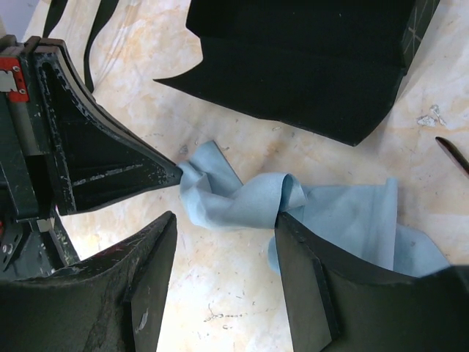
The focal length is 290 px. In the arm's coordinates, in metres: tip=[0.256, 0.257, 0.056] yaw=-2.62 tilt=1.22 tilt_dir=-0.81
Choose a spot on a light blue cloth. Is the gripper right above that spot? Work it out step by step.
Light blue cloth: pixel (354, 216)
Going straight down, the gripper lands at: (240, 220)
Gap right in the image ≈ 0.055 m
Gap up in the image ≈ 0.001 m
Image right, in the arm's axes = (cos(yaw), sin(yaw)) = (cos(-2.62), sin(-2.62)) = (-0.867, -0.498)
Image up, in the arm's axes = (-sin(yaw), cos(yaw)) = (0.498, -0.867)
Move = gap right × image right + gap up × image up = 0.055 × (-0.867, -0.498) + 0.001 × (0.498, -0.867) = (-0.047, -0.028) m
New position = tip + move = (0.256, 0.257) + (-0.047, -0.028) = (0.209, 0.229) m
Distance to move = √((-0.047)² + (-0.028)²) = 0.055 m
Lined up (within 0.02 m)? 0.055 ≥ 0.02, so no
